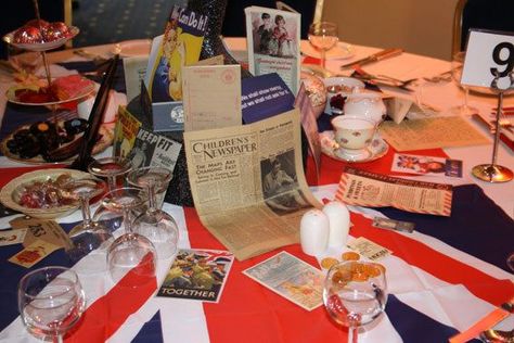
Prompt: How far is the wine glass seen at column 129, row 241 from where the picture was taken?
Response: 5.4 feet or so.

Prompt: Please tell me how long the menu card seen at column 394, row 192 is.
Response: 0.7 feet or so.

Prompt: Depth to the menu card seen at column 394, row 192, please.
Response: Approximately 6.0 feet.

